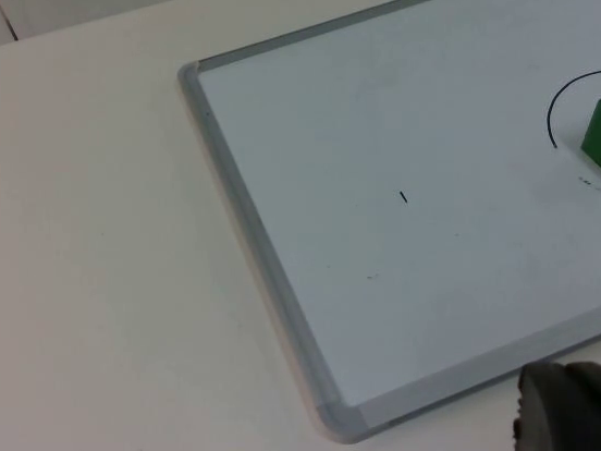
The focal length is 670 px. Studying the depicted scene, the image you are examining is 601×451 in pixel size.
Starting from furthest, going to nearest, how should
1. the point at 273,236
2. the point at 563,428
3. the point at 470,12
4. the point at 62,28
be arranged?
the point at 62,28, the point at 470,12, the point at 273,236, the point at 563,428

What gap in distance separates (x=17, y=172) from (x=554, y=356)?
443 mm

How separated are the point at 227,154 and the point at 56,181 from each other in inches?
5.64

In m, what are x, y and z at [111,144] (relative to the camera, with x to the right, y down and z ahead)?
(-0.164, -0.070, 0.582)

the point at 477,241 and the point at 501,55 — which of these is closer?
the point at 477,241

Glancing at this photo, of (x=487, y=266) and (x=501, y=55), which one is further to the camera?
(x=501, y=55)

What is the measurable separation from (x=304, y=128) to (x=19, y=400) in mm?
301

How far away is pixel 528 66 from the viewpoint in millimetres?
590

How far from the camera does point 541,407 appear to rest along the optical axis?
0.104 m

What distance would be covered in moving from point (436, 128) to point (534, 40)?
0.147m

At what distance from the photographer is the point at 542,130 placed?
0.538 m

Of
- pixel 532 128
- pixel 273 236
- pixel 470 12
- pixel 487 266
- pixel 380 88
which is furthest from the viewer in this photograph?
pixel 470 12

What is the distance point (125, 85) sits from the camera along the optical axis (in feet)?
2.082

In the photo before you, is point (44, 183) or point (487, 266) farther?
point (44, 183)

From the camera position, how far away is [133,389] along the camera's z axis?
427 millimetres

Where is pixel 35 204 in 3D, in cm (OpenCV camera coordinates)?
(-21.4, -1.7, 54.3)

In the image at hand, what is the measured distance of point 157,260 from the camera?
19.44 inches

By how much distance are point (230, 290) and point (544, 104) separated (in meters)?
0.304

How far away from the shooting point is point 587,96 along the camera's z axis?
1.832 feet

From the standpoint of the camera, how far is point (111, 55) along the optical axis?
66.8cm

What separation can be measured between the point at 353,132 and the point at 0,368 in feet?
1.045

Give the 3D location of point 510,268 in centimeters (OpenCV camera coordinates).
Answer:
(14.3, 2.9, 45.7)

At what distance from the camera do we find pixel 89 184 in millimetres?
552
